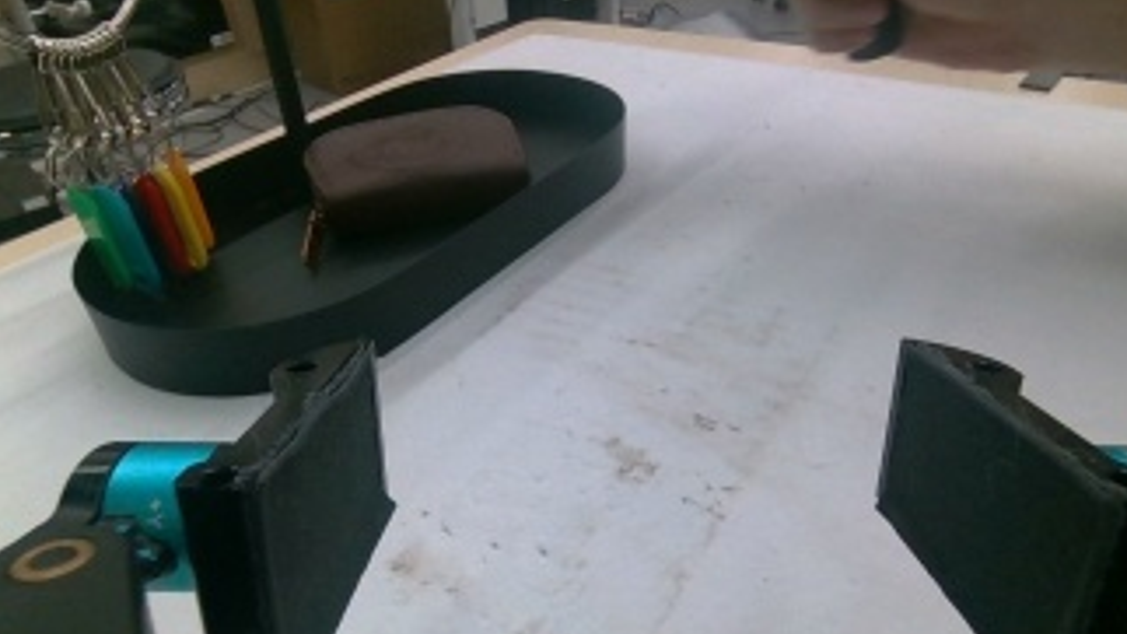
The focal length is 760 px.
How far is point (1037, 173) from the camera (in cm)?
39.1
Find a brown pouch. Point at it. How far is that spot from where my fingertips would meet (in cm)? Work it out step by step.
Where the fingertips would meet: pixel (632, 432), depth: about 11.4 cm
Brown pouch: pixel (411, 169), depth: about 36.3 cm
Forward = object depth - fingertip depth = 36.3 - 11.4 = 24.9 cm
Right of the fingertips: about -8.4 cm
Down from the fingertips: about -10.9 cm
Distance = sqrt(forward^2 + right^2 + down^2) = sqrt(24.9^2 + (-8.4)^2 + (-10.9)^2) = 28.4 cm
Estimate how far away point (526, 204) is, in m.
0.339
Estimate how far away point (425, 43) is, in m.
2.564
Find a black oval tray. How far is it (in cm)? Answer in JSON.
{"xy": [197, 338], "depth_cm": 26.2}
